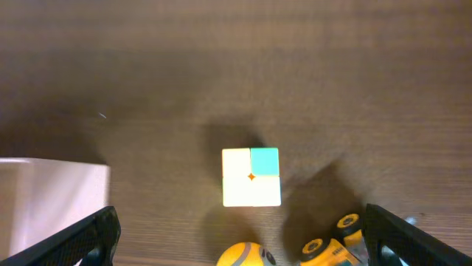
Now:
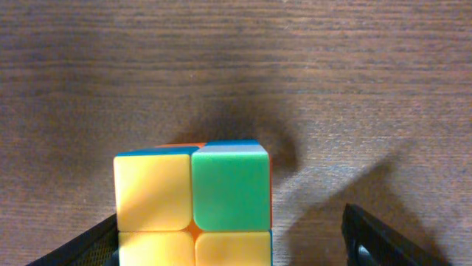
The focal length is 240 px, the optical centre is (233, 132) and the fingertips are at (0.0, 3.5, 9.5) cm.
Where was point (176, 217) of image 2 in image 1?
[245, 171]
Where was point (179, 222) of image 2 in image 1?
[246, 173]
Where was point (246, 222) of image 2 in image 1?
[270, 173]
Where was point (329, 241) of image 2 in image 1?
[309, 203]
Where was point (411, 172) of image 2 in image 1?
[346, 168]
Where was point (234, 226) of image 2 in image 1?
[266, 174]
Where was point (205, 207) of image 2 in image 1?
[255, 167]
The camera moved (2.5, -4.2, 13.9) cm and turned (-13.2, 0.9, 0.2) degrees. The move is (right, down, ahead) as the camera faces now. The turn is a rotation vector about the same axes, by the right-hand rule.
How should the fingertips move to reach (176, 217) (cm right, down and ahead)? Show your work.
Same point in image 1: (245, 171)
Lens distortion: small
Without the rotation = (245, 171) rotated by (13.2, -0.9, -0.2) degrees = (241, 115)
Parallax in y = 115 - 217 = -102 px
Pixels from centre = 115 - 132 = -17 px
Depth = (focal length × move down - pixels from centre × move ahead) / parallax = (240 × (-4.2) - (-17) × 13.9) / (-102) = (-1008 - (-236.3)) / (-102) = -771.7 / (-102) = 7.6 cm
Right of the camera = (x - centre x) × depth / focal length = (176 - 233) × 7.6 / 240 = -1.8 cm
Down from the camera = (y - centre y) × depth / focal length = (217 - 132) × 7.6 / 240 = 2.7 cm
Offset = (right, down, depth) - fingertips = (-1.8, 2.7, 7.6) - (0.0, 3.5, 9.5) = (-1.8, -0.8, -1.9) cm
Between the fingers? maybe
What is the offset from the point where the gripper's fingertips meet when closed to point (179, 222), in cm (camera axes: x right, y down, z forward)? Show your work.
Same point in image 1: (246, 173)
Lens distortion: small
Without the rotation = (246, 173) rotated by (13.2, -0.9, -0.2) degrees = (242, 117)
Parallax in y = 117 - 222 = -105 px
Pixels from centre = 117 - 132 = -15 px
Depth = (focal length × move down - pixels from centre × move ahead) / parallax = (240 × (-4.2) - (-15) × 13.9) / (-105) = (-1008 - (-208.5)) / (-105) = -799.5 / (-105) = 7.6 cm
Right of the camera = (x - centre x) × depth / focal length = (179 - 233) × 7.6 / 240 = -1.7 cm
Down from the camera = (y - centre y) × depth / focal length = (222 - 132) × 7.6 / 240 = 2.9 cm
Offset = (right, down, depth) - fingertips = (-1.7, 2.9, 7.6) - (0.0, 3.5, 9.5) = (-1.7, -0.6, -1.9) cm
Between the fingers? maybe
